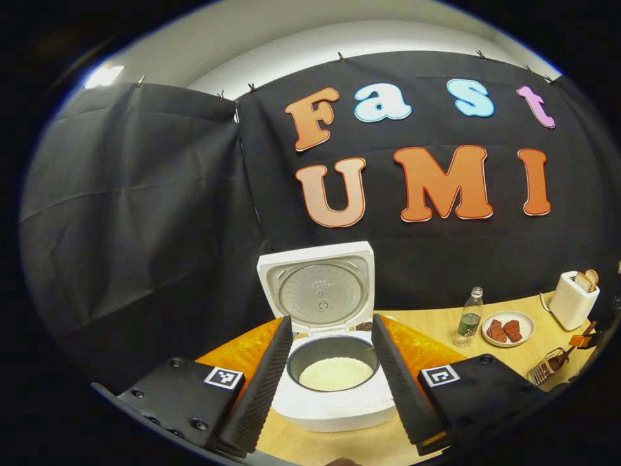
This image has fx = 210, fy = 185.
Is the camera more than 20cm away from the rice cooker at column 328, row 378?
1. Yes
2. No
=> 1
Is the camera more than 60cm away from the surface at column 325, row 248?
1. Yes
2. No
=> 2
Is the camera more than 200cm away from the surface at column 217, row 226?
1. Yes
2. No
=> 2
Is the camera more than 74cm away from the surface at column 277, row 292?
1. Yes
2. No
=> 2
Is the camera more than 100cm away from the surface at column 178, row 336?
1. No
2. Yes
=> 1
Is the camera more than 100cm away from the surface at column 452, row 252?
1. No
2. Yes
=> 1
